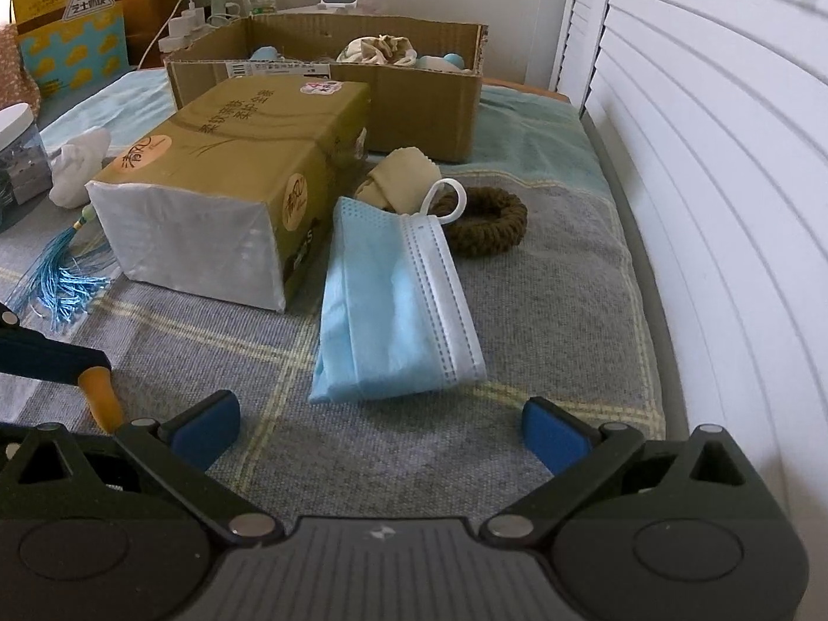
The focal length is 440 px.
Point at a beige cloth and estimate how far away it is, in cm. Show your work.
Pixel: (398, 183)
Opposite edges: (375, 166), (424, 198)
Size in pixels = √((424 - 375)² + (198 - 166)²) = 59 px
Actual size ≈ 2.9 cm
Depth = focal length · actual size / size in pixels = 440 · 2.9 / 59 = 21.6 cm
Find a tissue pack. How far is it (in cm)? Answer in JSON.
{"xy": [234, 189], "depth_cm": 14.8}
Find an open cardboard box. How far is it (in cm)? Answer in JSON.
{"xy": [416, 89], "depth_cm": 24.0}
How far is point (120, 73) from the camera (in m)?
0.727
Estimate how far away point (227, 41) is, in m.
0.323
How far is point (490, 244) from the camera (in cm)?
19.0
